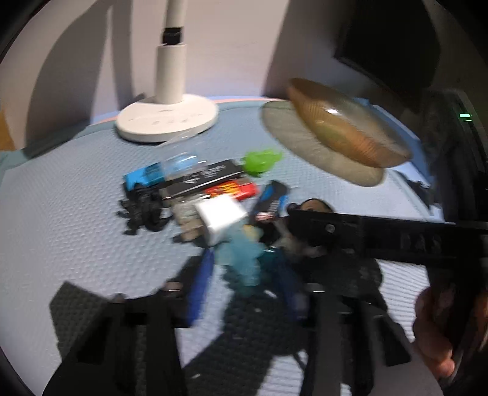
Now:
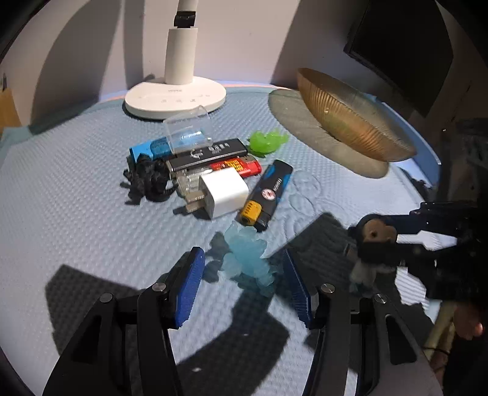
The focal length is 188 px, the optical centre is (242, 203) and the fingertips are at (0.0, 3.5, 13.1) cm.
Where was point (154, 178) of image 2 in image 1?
[150, 208]
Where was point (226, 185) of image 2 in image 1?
[223, 213]
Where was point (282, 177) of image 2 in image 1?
[280, 199]
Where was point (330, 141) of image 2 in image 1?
[326, 152]
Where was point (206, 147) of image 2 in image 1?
[201, 171]
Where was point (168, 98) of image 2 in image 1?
[159, 119]
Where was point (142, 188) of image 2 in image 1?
[140, 218]
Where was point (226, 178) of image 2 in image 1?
[222, 206]
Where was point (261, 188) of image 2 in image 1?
[259, 211]
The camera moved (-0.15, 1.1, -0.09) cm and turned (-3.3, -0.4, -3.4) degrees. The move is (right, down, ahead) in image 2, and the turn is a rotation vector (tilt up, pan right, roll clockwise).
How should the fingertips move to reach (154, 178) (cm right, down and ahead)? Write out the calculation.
Match in image 1: (150, 208)
Lens distortion: too large to triangulate
Depth by eye: about 13.2 cm
Right of the camera: about -6.7 cm
Down from the camera: about -2.0 cm
From the fingertips = (right, down, depth) - fingertips = (-6.7, -2.0, 13.2) - (0.0, 3.5, 13.1) = (-6.7, -5.5, 0.1) cm
Between the fingers? no
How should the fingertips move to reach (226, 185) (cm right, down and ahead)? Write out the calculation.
Match in image 1: (223, 213)
Lens distortion: small
Without the rotation = (223, 213) rotated by (3.3, 0.4, 3.4) degrees = (224, 201)
Parallax in y = 201 - 185 = 16 px
Pixels from centre = 201 - 203 = -2 px
Depth = (focal length * move down - pixels from centre * move ahead) / parallax = (188 * 1.1 - (-2) * (-0.09)) / 16 = (206.8 - 0.18) / 16 = 206.62 / 16 = 12.9 cm
Right of the camera = (x - centre x) * depth / focal length = (226 - 242) * 12.9 / 188 = -1.1 cm
Down from the camera = (y - centre y) * depth / focal length = (185 - 203) * 12.9 / 188 = -1.2 cm
From the fingertips = (right, down, depth) - fingertips = (-1.1, -1.2, 12.9) - (0.0, 3.5, 13.1) = (-1.1, -4.7, -0.2) cm
Between the fingers? no
